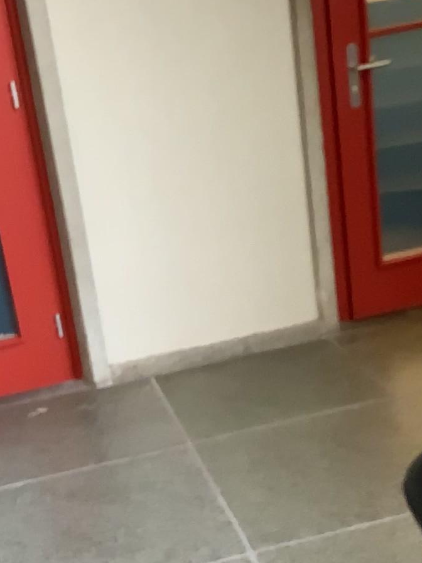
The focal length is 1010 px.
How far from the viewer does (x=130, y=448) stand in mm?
3278

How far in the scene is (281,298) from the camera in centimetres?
395

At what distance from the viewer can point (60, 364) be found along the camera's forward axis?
384 centimetres

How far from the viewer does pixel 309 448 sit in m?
3.15

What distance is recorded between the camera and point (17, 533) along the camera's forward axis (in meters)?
2.86

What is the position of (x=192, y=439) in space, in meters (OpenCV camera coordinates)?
(-0.06, 0.52, 3.30)

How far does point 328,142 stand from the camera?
3.84 meters

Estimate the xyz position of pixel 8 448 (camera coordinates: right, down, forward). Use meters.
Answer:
(-0.69, 0.57, 3.38)

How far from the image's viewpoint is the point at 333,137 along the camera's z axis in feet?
12.6

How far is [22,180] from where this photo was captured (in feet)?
11.9

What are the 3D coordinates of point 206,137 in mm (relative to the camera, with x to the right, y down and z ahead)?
(-19, -518, 3698)

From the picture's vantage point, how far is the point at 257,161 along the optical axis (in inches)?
149
